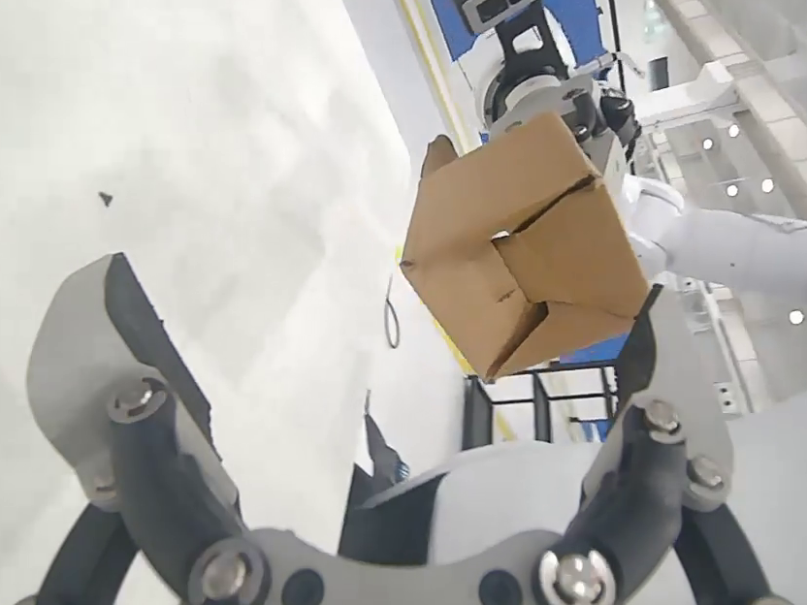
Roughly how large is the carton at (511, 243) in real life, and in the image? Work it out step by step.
Physical size ≈ 10.7 cm
Edge pixels: (477, 149), (554, 358)
Size in pixels = √((554 − 477)² + (358 − 149)²) = 223 px
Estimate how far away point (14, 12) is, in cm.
20.8
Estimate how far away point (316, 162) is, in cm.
45.2
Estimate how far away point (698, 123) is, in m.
5.280
